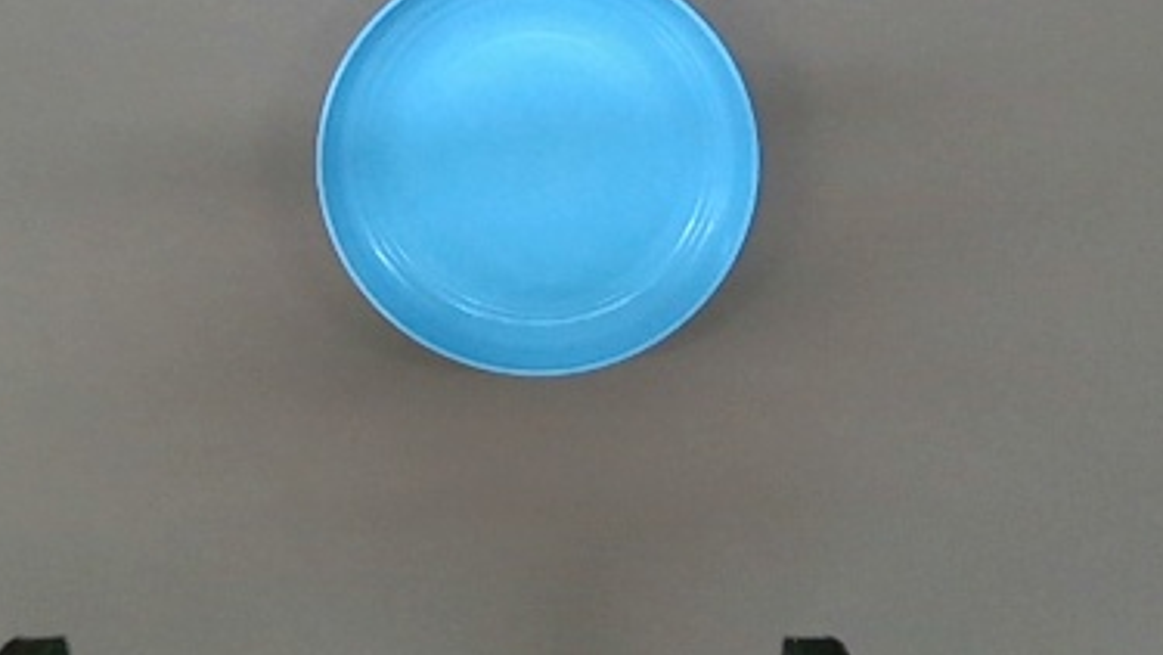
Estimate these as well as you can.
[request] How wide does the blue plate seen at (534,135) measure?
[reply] 19.5 centimetres
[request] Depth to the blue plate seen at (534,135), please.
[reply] 55.1 centimetres
